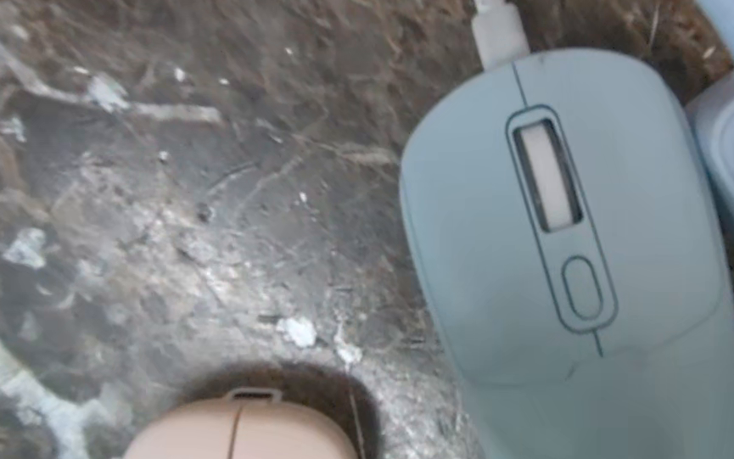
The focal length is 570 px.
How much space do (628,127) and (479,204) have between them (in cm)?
3.1

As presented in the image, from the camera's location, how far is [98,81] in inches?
5.46

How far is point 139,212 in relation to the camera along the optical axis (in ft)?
0.472

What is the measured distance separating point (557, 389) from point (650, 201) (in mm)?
36

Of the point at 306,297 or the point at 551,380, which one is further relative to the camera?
the point at 306,297

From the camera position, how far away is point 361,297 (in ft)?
0.454

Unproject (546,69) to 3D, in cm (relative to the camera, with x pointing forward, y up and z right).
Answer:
(9.7, 2.7, 3.3)

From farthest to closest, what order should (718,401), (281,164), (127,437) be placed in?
(127,437)
(281,164)
(718,401)

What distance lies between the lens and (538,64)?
98mm

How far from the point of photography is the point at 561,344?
98mm

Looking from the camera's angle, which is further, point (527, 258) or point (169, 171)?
point (169, 171)

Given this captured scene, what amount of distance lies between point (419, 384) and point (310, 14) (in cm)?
8.3

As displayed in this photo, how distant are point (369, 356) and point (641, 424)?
6.6 cm

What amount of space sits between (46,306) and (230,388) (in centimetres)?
4.6

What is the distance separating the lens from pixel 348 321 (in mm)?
140

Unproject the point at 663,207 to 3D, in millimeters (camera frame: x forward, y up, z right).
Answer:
(96, 4, 55)

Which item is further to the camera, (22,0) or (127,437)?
(127,437)

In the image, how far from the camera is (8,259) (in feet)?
0.500

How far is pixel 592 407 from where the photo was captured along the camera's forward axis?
0.098 m

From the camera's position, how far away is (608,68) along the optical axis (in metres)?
0.098

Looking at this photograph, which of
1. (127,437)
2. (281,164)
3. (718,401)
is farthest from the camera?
(127,437)

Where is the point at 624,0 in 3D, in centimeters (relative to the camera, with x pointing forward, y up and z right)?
(11.2, 4.6, 5.6)

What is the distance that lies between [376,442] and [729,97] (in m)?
0.109
